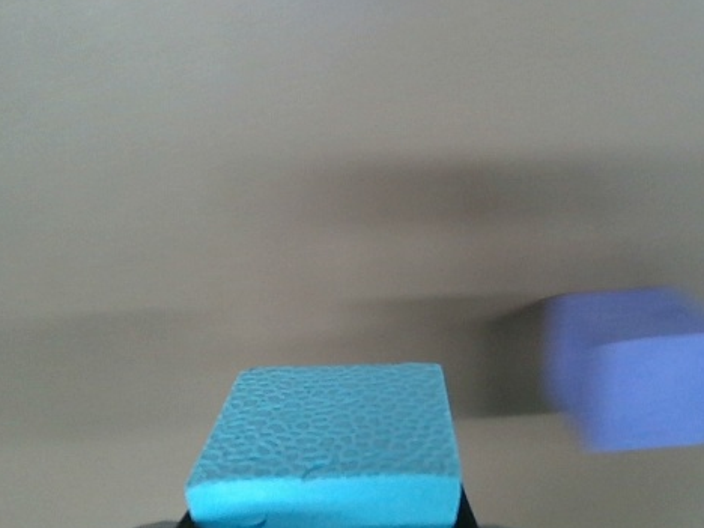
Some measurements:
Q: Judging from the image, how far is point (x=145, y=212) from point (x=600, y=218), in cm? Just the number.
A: 23.0
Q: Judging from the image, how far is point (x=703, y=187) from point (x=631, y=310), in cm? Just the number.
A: 7.9
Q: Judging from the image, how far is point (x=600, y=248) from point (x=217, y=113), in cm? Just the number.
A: 20.5
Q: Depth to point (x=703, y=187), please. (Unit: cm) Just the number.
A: 29.1
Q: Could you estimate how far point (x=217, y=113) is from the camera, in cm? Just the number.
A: 27.7
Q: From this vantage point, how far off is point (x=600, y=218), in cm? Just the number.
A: 29.5
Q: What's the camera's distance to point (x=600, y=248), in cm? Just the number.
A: 30.0
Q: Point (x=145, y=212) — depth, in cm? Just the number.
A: 29.1
